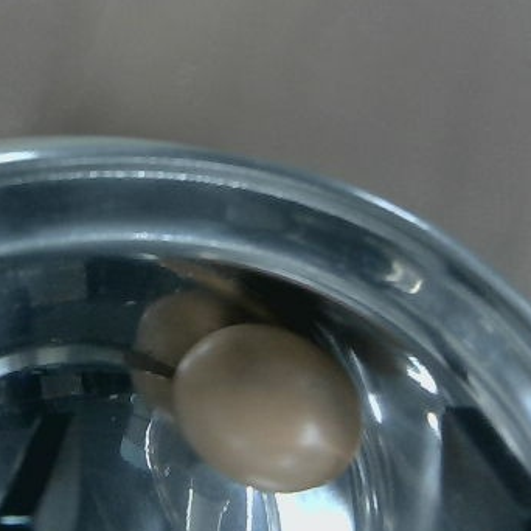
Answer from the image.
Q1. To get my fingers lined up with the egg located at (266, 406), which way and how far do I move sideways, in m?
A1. right 0.004 metres

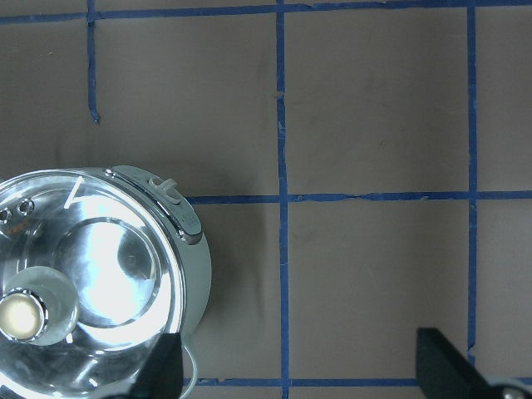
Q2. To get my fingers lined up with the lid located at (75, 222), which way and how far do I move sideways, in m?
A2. left 0.235 metres

